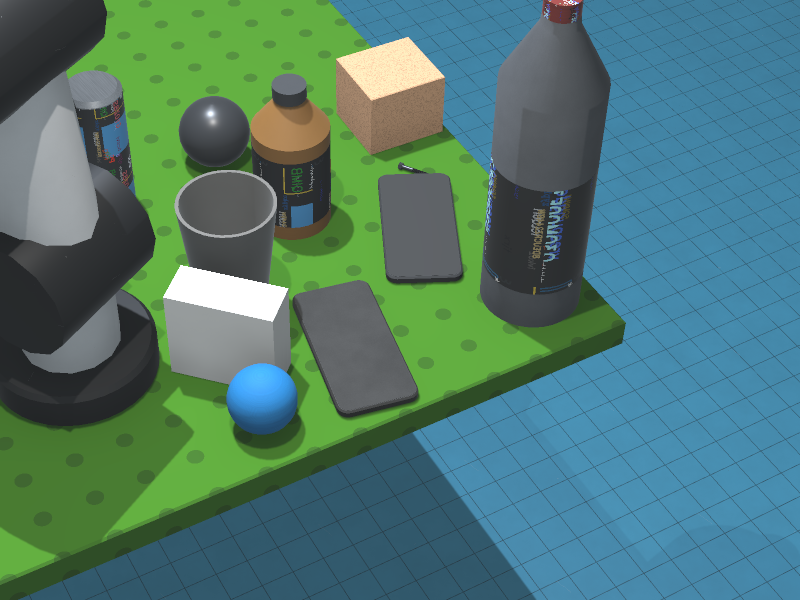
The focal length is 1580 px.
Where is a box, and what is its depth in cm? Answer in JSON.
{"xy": [389, 95], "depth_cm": 147.7}
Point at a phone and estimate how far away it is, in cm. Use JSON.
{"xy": [354, 348], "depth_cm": 132.6}
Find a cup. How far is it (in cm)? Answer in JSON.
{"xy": [228, 214], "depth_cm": 134.6}
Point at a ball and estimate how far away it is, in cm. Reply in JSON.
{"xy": [214, 131], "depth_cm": 145.1}
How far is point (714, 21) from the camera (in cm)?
307.5
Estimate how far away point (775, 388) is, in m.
2.397
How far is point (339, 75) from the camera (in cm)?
152.0
